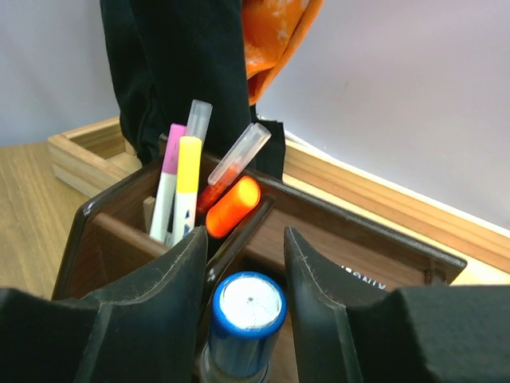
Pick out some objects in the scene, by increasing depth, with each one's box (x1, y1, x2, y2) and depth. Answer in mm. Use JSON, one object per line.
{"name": "dark brown organizer box", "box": [53, 155, 466, 382], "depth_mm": 162}
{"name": "clear plastic tube", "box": [197, 123, 271, 214], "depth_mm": 166}
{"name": "yellow highlighter", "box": [171, 136, 202, 247], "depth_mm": 168}
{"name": "black cloth", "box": [100, 0, 284, 178], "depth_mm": 171}
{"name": "orange cylinder", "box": [206, 176, 261, 239], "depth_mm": 172}
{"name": "clear plastic tube", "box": [186, 100, 213, 143], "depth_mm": 182}
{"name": "pink capped marker", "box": [150, 124, 186, 243], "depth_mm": 187}
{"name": "orange fabric", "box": [242, 0, 324, 105], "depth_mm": 291}
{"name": "wooden tray", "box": [48, 118, 510, 284], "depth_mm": 336}

